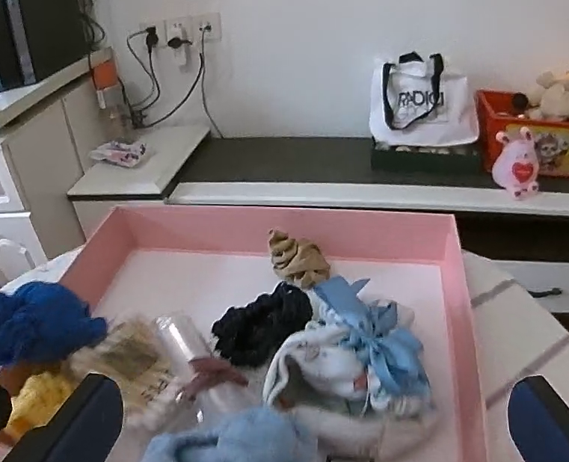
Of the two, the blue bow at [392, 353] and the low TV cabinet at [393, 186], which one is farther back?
low TV cabinet
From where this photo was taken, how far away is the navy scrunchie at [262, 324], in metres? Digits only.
0.29
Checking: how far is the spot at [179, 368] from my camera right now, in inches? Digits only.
9
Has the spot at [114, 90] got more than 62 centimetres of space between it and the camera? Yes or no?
Yes.
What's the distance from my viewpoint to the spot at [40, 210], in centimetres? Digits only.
106
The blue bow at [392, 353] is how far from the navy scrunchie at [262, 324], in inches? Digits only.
4
